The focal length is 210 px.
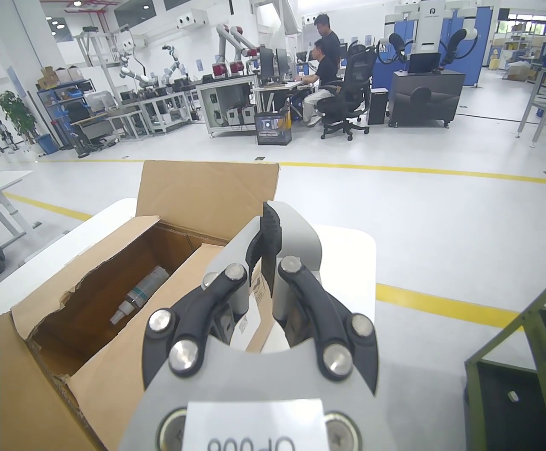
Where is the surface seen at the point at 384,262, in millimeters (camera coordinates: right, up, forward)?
(699, -238, 1143)

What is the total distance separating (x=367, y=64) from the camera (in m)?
2.41

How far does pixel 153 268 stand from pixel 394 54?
4.18 metres

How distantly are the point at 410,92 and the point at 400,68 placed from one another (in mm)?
741

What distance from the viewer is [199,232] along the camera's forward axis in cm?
34.6

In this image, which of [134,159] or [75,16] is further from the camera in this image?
[75,16]

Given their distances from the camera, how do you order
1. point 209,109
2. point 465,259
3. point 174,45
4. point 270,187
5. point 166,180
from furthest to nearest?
point 174,45
point 209,109
point 465,259
point 166,180
point 270,187

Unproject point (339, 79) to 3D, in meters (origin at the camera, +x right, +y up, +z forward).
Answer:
(1.210, 2.218, 3.093)

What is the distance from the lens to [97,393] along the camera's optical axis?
180 millimetres

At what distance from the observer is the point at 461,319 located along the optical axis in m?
0.83

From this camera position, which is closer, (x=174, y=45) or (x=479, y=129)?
(x=479, y=129)

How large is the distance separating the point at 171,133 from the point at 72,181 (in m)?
2.29

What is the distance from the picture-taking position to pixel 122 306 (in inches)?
15.81

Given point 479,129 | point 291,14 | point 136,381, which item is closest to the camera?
point 136,381

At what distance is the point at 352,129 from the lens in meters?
3.04

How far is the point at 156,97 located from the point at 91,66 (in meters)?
2.03

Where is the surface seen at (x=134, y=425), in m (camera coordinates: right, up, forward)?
(-0.031, -0.050, 0.047)

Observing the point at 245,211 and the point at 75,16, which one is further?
the point at 75,16

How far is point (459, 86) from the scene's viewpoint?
2.32 meters

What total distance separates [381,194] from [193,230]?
1.72m

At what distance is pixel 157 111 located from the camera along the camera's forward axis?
458.2 centimetres

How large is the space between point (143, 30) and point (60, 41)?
6.588ft

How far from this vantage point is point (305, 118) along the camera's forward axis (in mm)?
3458
